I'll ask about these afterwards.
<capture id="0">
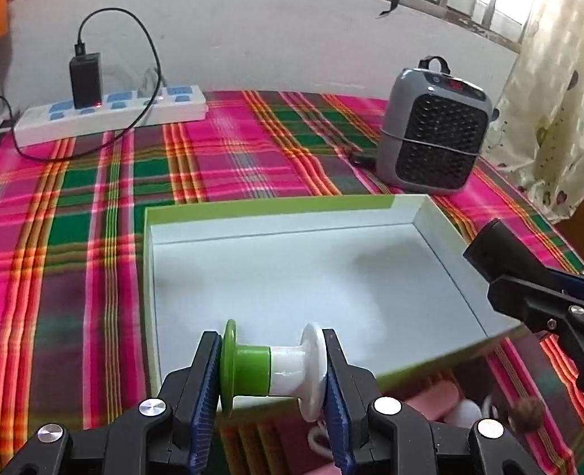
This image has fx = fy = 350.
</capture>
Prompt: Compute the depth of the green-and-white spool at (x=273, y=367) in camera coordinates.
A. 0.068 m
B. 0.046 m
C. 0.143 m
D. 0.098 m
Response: D.

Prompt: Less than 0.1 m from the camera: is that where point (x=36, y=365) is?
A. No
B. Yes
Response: A.

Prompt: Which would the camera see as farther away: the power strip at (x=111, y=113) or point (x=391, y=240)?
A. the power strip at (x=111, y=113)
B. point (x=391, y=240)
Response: A.

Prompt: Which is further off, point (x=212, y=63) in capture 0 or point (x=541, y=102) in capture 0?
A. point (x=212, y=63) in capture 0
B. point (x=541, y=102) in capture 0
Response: B.

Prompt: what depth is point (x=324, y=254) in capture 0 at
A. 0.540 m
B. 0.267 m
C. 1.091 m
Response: B.

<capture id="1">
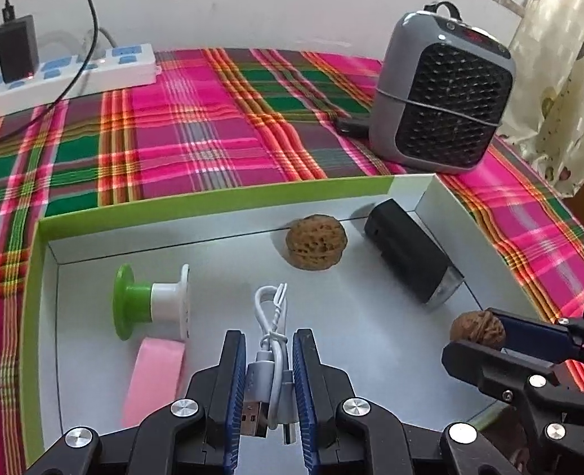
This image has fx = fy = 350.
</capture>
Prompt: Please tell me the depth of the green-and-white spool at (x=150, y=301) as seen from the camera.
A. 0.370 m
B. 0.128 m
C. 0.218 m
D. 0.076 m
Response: B.

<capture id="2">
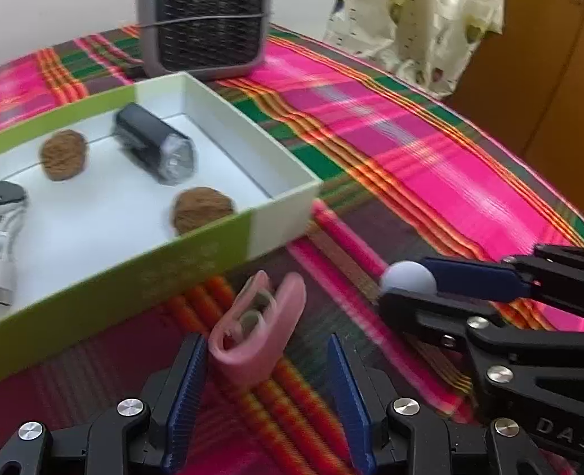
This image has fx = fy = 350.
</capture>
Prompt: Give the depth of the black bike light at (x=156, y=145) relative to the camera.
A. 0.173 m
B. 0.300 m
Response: A.

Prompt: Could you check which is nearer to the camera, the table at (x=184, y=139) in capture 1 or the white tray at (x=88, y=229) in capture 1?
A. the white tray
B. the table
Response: A.

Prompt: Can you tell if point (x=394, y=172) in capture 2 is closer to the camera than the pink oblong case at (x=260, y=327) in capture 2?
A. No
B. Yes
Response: A.

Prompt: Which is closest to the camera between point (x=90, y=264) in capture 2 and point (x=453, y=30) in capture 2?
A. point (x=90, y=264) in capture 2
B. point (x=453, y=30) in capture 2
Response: A.

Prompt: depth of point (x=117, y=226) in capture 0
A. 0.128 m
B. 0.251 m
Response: B.

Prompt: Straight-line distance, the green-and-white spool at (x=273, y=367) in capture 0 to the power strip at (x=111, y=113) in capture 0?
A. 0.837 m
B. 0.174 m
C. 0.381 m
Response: C.

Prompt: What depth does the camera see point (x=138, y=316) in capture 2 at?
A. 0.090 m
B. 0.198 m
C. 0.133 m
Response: C.

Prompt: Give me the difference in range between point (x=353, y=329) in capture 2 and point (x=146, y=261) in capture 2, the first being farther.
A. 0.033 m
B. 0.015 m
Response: A.

